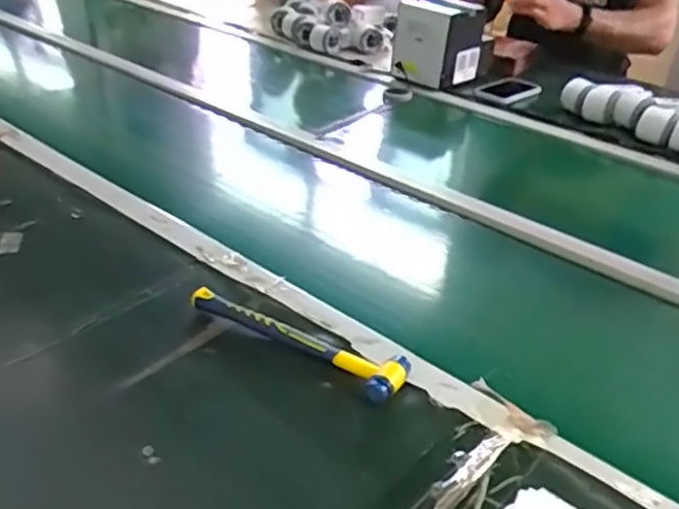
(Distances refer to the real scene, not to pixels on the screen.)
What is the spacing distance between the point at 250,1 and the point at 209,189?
563 millimetres

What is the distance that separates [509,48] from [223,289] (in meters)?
1.01

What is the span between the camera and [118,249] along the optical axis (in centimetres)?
82.9

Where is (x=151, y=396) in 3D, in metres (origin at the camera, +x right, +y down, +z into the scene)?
(-0.175, 0.133, 0.609)

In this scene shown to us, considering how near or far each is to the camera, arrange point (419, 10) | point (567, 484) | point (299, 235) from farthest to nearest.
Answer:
point (299, 235)
point (419, 10)
point (567, 484)

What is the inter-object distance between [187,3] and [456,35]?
104.3cm

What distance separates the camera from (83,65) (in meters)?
1.51

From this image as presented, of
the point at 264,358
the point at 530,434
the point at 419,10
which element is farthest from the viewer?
the point at 419,10

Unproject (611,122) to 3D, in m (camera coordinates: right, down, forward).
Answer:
(0.480, -0.229, 1.229)

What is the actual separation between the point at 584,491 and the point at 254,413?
286 mm

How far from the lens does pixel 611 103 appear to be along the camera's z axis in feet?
4.04

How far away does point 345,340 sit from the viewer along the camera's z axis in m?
0.69

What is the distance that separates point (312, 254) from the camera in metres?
2.19

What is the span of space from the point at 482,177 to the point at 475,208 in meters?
0.93

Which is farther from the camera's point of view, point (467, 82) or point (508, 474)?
point (467, 82)

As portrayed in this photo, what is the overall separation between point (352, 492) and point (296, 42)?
1.26 meters

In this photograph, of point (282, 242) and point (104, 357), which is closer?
point (104, 357)

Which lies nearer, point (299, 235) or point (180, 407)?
point (180, 407)

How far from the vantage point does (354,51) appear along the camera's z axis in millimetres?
1552

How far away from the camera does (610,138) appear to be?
120.7 centimetres

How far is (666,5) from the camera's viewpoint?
1.49 m

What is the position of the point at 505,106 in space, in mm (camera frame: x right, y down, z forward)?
(317, -279, 1331)

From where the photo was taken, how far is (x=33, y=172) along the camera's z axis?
39.93 inches
